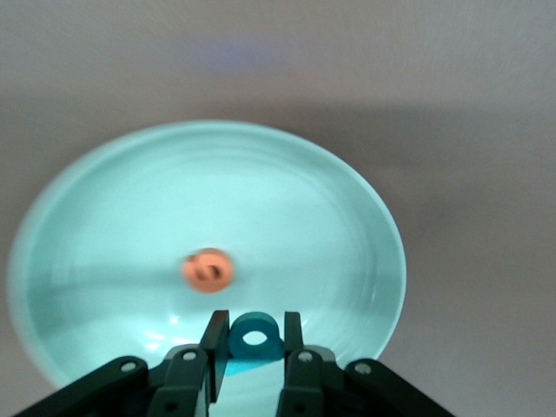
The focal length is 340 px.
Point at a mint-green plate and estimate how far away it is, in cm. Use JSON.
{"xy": [99, 293], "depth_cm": 18.4}
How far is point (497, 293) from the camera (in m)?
0.229
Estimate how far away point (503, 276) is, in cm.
22.3
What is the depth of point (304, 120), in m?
0.170
